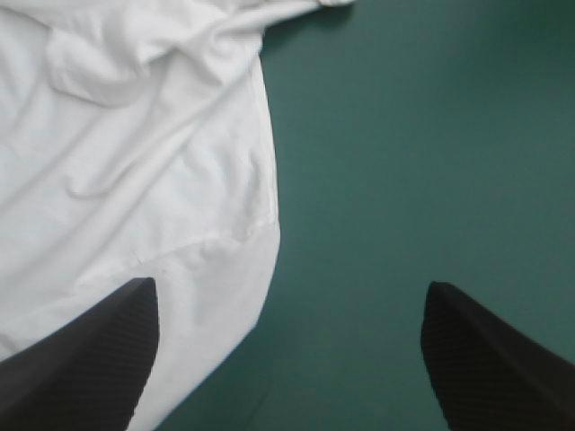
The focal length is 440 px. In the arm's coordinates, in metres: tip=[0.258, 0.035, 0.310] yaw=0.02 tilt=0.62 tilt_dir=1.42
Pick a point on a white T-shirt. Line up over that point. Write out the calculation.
White T-shirt: pixel (138, 163)
Going straight down, the gripper lands at: (249, 307)
Error right in the picture ≈ -0.092 m
Error up in the picture ≈ 0.109 m
Picture right, in the arm's axes = (cos(yaw), sin(yaw)) = (cos(0.02), sin(0.02)) = (1.000, 0.020)
Picture up, in the arm's axes = (-sin(yaw), cos(yaw)) = (-0.020, 1.000)
Move = error right × picture right + error up × picture up = -0.092 × (1.000, 0.020) + 0.109 × (-0.020, 1.000) = (-0.094, 0.107) m
Goal = tip + move = (0.258, 0.035) + (-0.094, 0.107) = (0.164, 0.142) m
Distance to move = √((-0.094)² + 0.107²) = 0.142 m
Lined up already (within 0.02 m)? 0.142 ≥ 0.02, so no
